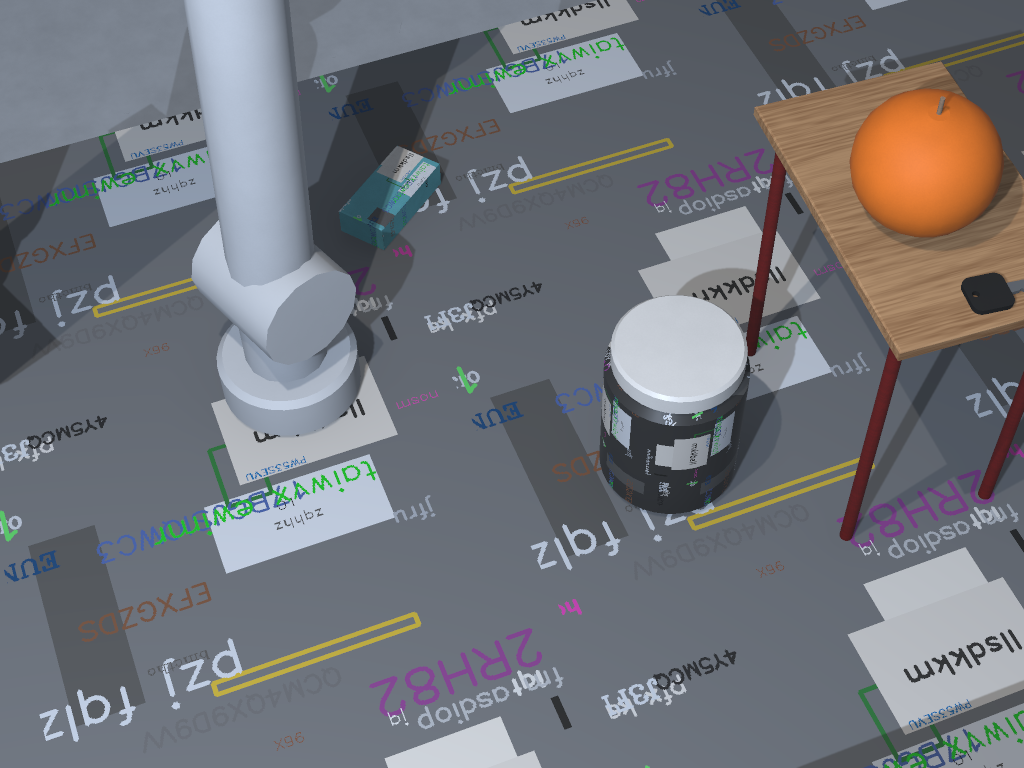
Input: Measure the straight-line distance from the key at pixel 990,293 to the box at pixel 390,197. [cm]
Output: That's roughly 45.1 cm.
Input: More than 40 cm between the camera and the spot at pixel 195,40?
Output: Yes
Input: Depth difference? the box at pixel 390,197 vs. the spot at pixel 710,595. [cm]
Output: 16.5 cm behind.
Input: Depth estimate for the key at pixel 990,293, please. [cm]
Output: It's 86.8 cm away.
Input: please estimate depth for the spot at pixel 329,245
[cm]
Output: It's roughly 117.1 cm from the lens.
